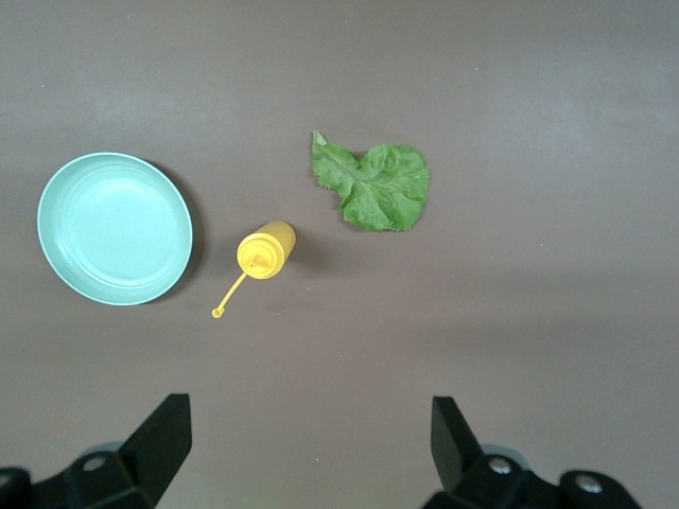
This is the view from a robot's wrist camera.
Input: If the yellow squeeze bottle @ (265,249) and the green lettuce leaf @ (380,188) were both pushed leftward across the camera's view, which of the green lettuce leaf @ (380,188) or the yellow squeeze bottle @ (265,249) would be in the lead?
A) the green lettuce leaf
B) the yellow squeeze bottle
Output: B
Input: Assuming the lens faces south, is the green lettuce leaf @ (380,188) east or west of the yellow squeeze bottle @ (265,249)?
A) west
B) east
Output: A
